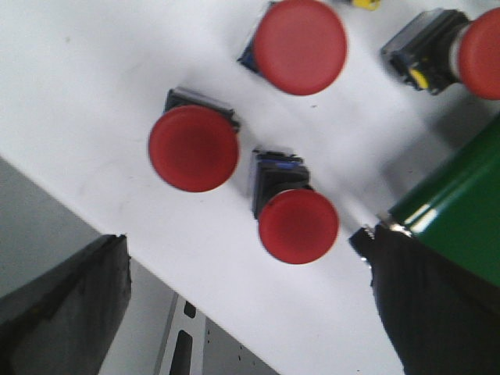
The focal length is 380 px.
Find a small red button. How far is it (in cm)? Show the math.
Location: (299, 220)
Endpoints: (270, 253), (326, 198)
Span in pixels = sqrt((326 - 270)^2 + (253 - 198)^2) = 78 px
Actual span: about 3.7 cm
Distance = focal length * actual span / span in pixels = 380 * 3.7 / 78 = 18.0 cm
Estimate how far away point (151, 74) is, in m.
0.221
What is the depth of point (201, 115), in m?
0.158
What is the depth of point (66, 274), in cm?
8.2
